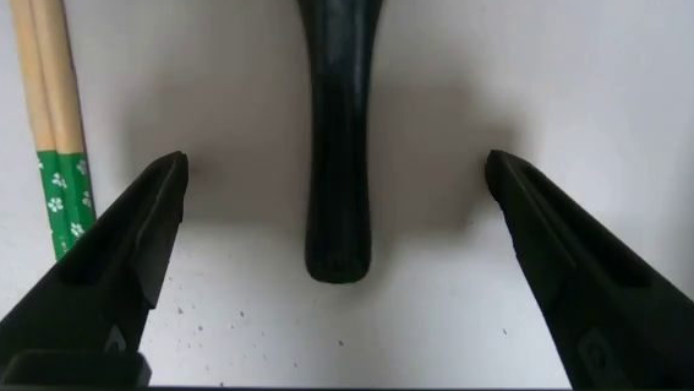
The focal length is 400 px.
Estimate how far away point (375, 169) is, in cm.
12.8
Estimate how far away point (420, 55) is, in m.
0.118
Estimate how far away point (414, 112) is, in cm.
12.2
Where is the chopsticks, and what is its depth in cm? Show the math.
Location: (48, 91)
Edge pixels: (27, 108), (79, 99)
Span in pixels = √((79 - 27)² + (108 - 99)²) = 53 px
True span ≈ 1.5 cm
Distance = focal length × true span / span in pixels = 400 × 1.5 / 53 = 11.3 cm
